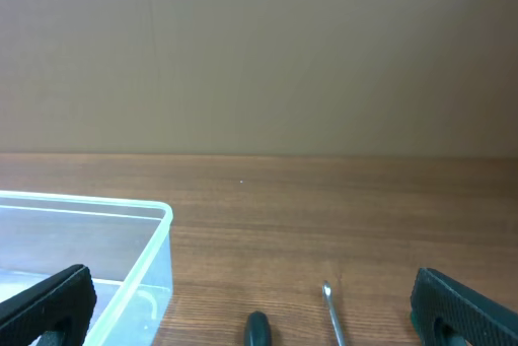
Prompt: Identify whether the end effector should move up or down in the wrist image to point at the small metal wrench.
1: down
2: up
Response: 1: down

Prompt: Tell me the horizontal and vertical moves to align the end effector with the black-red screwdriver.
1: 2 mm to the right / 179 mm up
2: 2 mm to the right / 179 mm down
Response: 2: 2 mm to the right / 179 mm down

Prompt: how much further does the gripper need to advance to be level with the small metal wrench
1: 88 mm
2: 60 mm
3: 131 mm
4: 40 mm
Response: 3: 131 mm

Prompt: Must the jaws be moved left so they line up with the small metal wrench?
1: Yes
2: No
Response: 2: No

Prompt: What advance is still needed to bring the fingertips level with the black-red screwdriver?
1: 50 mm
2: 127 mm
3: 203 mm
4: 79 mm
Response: 2: 127 mm

